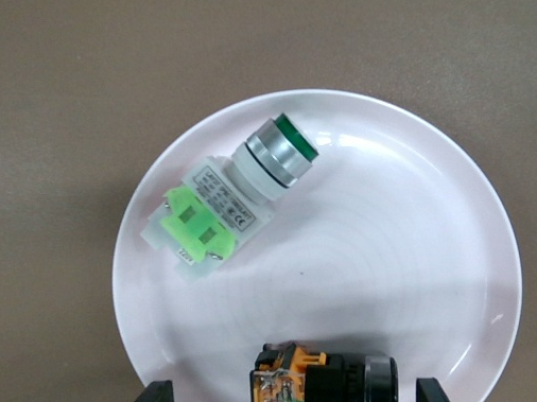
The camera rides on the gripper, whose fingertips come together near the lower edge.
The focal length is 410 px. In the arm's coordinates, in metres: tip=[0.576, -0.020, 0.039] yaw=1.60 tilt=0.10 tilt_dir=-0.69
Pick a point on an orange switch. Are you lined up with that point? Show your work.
Orange switch: at (319, 392)
Spot straight below the gripper: (305, 338)
Gap right in the image ≈ 0.009 m
Gap up in the image ≈ -0.014 m
Image right, in the arm's axes = (cos(yaw), sin(yaw)) = (cos(1.60), sin(1.60)) = (-0.029, 1.000)
Image up, in the arm's axes = (-sin(yaw), cos(yaw)) = (-1.000, -0.029)
Move = gap right * image right + gap up * image up = 0.009 * (-0.029, 1.000) + (-0.014) * (-1.000, -0.029) = (0.014, 0.009) m
Target = tip + move = (0.576, -0.020) + (0.014, 0.009) = (0.590, -0.011) m
Distance to move = sqrt(0.014^2 + 0.009^2) = 0.017 m
Lined up (within 0.02 m)? 0.017 < 0.02, so yes
